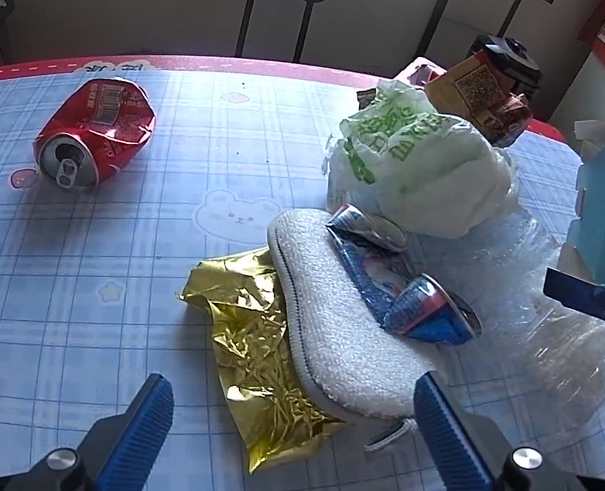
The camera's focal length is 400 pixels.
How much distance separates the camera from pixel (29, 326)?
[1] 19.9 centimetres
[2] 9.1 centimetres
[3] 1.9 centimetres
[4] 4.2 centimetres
1
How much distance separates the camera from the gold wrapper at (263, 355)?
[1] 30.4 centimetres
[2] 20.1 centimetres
2
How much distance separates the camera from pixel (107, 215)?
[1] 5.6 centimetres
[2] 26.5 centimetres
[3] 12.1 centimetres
2
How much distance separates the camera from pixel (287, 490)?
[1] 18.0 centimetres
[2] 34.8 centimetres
1
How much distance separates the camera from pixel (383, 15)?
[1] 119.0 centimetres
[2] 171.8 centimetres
1
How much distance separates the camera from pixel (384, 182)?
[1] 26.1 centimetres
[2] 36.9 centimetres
1
